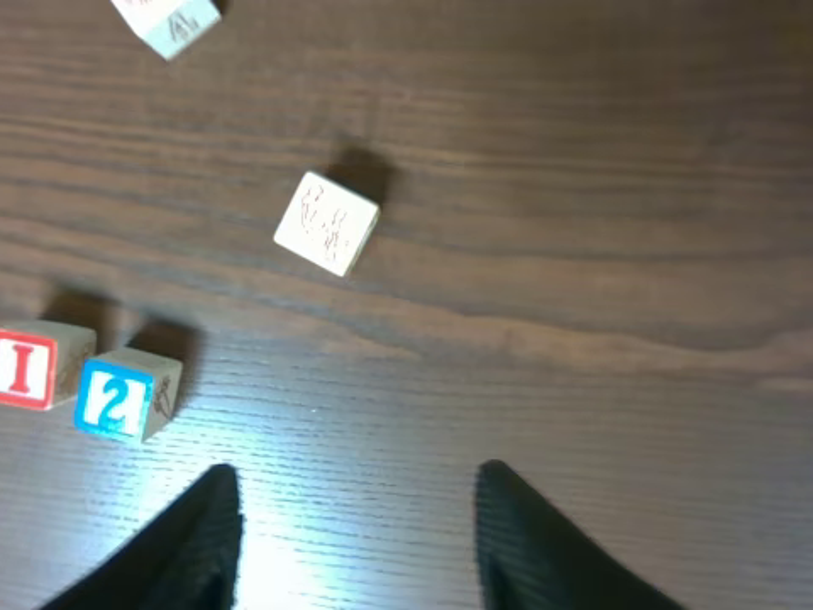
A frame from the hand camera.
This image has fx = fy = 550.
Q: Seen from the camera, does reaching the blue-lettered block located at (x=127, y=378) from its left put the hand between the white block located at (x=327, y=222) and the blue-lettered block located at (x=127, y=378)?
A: no
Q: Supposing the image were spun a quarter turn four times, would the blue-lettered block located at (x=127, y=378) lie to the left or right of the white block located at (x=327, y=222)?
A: left
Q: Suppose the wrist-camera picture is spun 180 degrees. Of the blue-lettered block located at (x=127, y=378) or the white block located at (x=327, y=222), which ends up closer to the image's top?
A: the blue-lettered block
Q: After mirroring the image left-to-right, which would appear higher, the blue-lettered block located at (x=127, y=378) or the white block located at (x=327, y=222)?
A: the white block
